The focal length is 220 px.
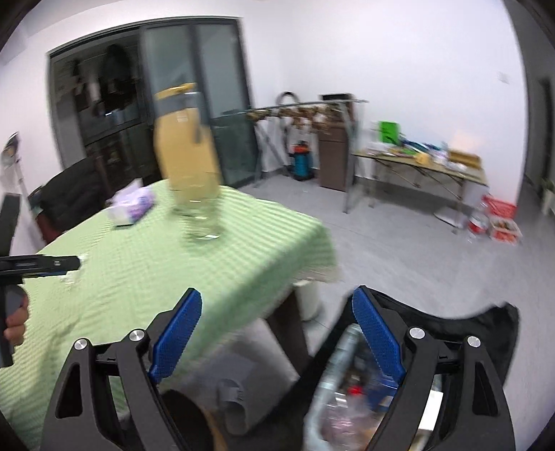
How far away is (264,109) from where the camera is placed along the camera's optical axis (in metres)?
2.108

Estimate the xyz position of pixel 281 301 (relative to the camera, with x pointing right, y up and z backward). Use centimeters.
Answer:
(0.8, -16.0, -44.8)

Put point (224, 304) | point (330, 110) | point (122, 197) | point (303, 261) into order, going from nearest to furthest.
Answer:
point (224, 304), point (303, 261), point (122, 197), point (330, 110)

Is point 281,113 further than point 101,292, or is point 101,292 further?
point 281,113

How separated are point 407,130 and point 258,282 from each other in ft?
7.023

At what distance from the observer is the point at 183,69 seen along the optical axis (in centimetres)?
178.5

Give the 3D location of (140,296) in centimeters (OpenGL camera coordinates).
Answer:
(-20.7, -10.6, -27.8)

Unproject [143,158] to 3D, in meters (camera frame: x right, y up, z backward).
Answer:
(-2.261, 1.141, -3.128)

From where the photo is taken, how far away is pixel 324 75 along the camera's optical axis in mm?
2052

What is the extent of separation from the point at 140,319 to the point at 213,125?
98.13 inches

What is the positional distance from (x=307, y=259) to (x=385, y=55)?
2.242m

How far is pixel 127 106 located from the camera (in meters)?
2.578

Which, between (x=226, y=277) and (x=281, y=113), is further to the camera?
(x=281, y=113)

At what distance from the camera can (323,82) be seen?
6.934 ft

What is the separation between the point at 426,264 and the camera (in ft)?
3.907

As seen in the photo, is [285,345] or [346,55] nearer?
[285,345]

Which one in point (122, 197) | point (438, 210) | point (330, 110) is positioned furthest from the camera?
point (330, 110)

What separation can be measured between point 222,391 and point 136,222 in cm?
75.6

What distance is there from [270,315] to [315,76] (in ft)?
8.516

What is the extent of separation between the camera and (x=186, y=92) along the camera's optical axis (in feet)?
1.379

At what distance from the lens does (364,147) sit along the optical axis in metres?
1.919

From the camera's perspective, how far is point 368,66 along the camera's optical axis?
65.01 inches

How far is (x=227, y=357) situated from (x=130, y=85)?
348.3 centimetres
